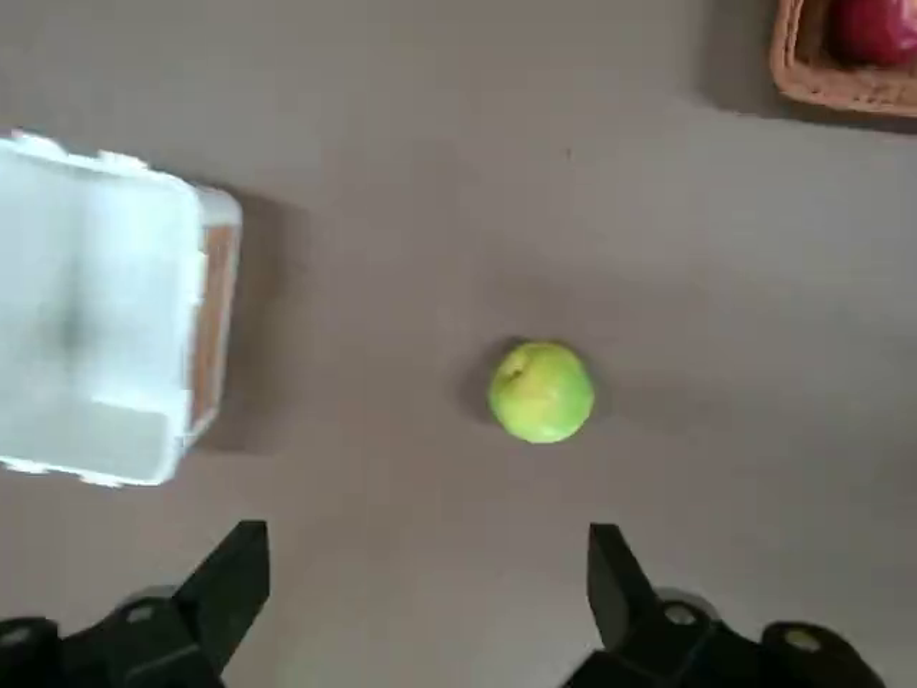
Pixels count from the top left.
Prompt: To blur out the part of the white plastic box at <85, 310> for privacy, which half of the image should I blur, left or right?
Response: left

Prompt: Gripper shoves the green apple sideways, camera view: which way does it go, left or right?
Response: right

